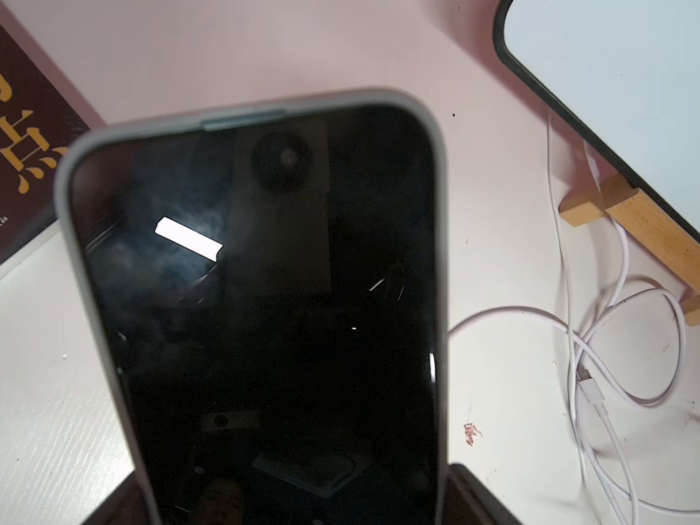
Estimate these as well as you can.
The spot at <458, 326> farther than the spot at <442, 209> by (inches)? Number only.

7.7

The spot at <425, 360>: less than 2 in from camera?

nope

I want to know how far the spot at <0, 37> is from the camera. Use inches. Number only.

6.2

